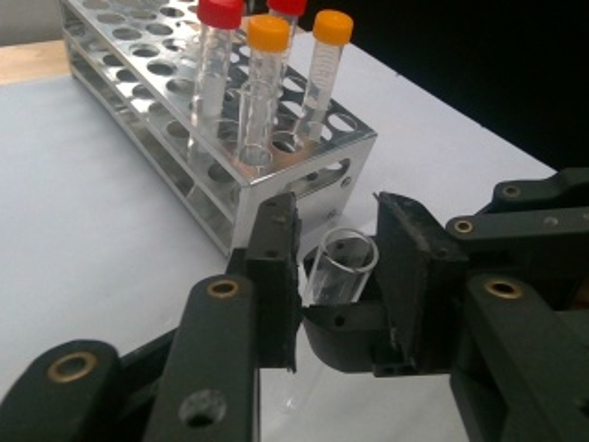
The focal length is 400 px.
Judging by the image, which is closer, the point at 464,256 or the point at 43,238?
the point at 464,256

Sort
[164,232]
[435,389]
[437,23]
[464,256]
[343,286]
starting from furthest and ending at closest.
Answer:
[437,23] > [164,232] > [435,389] > [343,286] > [464,256]

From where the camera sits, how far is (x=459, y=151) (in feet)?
1.311

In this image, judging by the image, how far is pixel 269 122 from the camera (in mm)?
226

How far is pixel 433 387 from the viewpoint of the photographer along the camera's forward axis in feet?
0.719

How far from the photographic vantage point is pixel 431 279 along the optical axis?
0.252ft

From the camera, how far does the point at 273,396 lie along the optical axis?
0.651 ft

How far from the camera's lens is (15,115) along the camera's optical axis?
0.974 ft

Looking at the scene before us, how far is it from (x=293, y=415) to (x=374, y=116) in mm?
309

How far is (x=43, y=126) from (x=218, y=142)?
172mm

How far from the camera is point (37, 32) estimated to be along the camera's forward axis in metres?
1.747

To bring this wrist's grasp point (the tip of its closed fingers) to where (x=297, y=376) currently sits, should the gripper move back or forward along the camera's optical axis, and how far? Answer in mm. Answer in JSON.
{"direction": "forward", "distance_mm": 95}

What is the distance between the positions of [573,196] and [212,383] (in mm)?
123

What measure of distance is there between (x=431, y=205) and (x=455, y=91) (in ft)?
2.738

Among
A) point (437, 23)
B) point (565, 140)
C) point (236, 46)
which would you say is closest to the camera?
point (236, 46)

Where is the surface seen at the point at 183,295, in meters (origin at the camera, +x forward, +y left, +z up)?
(0.226, 0.063, -0.042)

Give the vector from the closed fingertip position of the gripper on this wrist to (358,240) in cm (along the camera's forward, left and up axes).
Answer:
(-1.0, -0.6, -0.3)

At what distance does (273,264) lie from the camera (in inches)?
3.15

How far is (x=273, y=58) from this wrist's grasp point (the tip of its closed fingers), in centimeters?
12.2

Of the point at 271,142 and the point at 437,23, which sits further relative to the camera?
the point at 437,23

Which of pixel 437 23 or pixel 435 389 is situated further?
pixel 437 23

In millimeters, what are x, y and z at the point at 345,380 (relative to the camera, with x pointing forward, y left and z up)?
(212, -27, -85)

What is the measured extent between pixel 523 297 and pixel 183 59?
9.89 inches

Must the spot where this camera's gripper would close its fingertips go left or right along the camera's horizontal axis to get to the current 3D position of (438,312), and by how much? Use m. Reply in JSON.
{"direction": "right", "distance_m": 0.019}

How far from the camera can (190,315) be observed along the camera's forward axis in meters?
0.065

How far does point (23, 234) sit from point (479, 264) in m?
0.240

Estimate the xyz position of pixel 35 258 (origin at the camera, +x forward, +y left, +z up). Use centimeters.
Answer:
(22.2, 14.4, -2.1)
